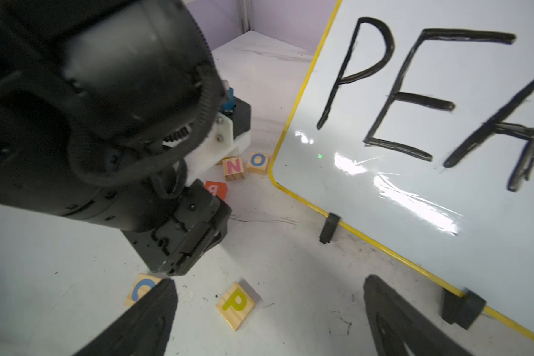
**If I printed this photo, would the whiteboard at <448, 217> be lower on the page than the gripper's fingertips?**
No.

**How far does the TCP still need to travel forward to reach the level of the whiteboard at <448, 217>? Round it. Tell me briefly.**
The whiteboard at <448, 217>: 4 inches.

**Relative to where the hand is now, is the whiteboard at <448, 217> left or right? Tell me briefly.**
Easy: right.

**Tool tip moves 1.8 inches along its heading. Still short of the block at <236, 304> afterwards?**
yes

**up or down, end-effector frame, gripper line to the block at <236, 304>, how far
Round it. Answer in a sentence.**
Moving 5 inches down aligns it.

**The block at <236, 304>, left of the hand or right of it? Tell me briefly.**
Easy: left.

